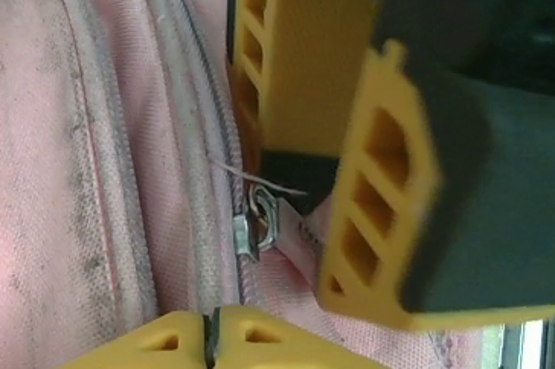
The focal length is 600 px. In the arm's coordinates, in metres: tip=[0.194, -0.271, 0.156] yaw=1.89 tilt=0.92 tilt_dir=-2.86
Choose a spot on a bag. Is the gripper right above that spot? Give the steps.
Bag: pixel (14, 183)
Where the gripper would land: (204, 343)
Error right in the image ≈ -0.037 m
Error up in the image ≈ 0.029 m
Image right, in the arm's axes = (cos(yaw), sin(yaw)) = (cos(1.89), sin(1.89)) = (-0.314, 0.949)
Image up, in the arm's axes = (-sin(yaw), cos(yaw)) = (-0.949, -0.314)
Move = error right × image right + error up × image up = -0.037 × (-0.314, 0.949) + 0.029 × (-0.949, -0.314) = (-0.016, -0.044) m
Target = tip + move = (0.194, -0.271) + (-0.016, -0.044) = (0.178, -0.315) m
Distance to move = √((-0.016)² + (-0.044)²) = 0.047 m
Lined up (within 0.02 m)? 0.047 ≥ 0.02, so no
